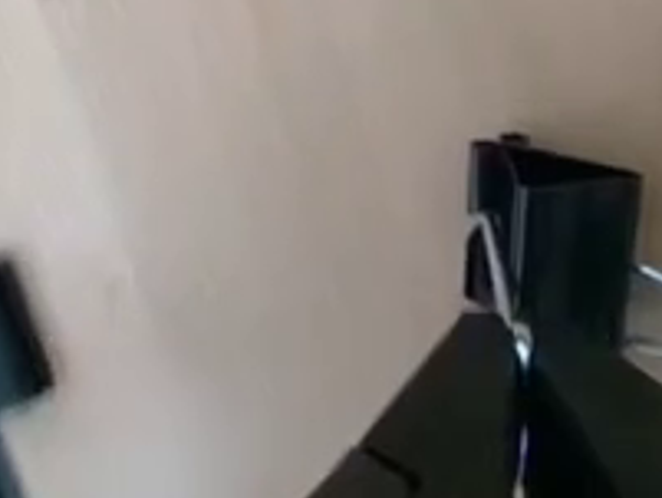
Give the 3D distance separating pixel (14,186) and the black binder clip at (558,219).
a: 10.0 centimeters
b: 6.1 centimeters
a
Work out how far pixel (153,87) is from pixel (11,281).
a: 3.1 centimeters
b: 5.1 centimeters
b
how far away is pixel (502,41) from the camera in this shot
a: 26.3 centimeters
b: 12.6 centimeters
b
